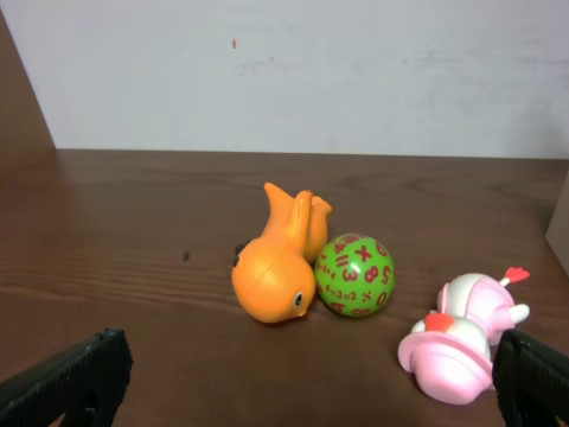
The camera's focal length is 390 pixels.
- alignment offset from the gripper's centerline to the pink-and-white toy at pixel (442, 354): Right 0.088 meters / down 0.115 meters.
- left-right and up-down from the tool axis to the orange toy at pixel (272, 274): Left 0.025 meters / down 0.099 meters.
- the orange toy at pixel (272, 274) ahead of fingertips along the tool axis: 0.173 meters.
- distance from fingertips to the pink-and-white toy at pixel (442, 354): 0.182 meters.
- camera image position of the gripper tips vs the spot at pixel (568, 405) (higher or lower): Higher.
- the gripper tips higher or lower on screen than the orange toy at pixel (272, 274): Lower.
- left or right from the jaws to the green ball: Right.
